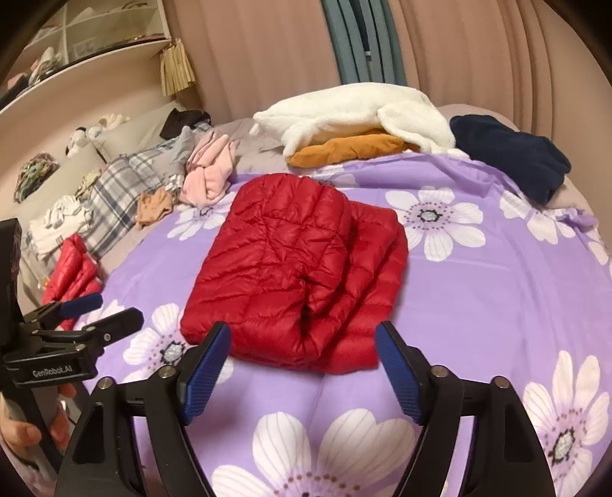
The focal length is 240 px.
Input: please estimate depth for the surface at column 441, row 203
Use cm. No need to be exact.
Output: 41 centimeters
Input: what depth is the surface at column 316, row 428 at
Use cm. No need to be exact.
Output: 20 centimeters
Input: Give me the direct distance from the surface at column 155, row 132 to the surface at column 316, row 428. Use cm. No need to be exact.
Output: 150 centimeters
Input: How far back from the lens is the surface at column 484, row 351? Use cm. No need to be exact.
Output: 20 centimeters
